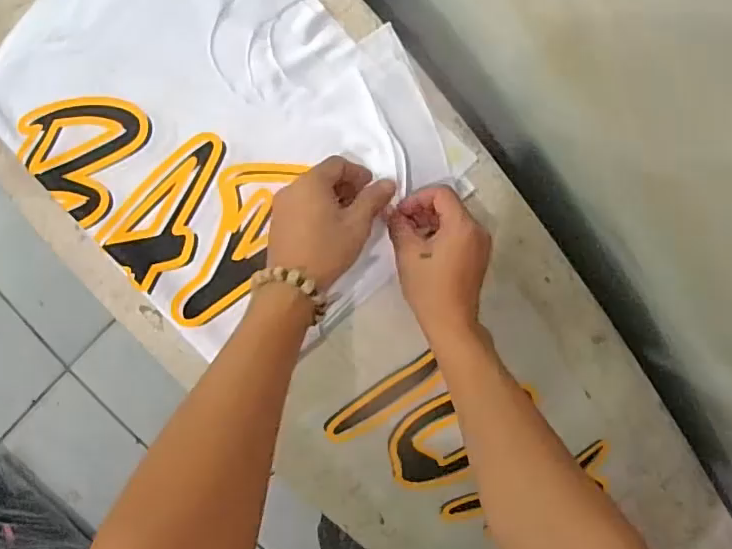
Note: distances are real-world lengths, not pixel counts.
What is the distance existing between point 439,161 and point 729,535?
683 millimetres

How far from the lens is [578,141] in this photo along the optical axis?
498 mm

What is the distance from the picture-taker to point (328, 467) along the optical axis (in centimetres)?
62.7

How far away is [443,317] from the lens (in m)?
0.470

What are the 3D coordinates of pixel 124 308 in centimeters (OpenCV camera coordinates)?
(-23.6, 3.2, 56.8)

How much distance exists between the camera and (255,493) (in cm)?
34.6

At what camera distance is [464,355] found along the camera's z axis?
1.482 feet

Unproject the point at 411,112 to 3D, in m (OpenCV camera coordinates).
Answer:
(0.041, -0.148, 0.551)

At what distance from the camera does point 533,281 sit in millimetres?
601

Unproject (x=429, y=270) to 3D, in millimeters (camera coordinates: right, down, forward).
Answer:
(49, -3, 481)

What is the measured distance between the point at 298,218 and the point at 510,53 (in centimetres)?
22.8

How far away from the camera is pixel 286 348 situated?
39.7cm

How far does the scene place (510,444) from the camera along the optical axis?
1.352ft

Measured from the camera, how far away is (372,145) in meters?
0.538
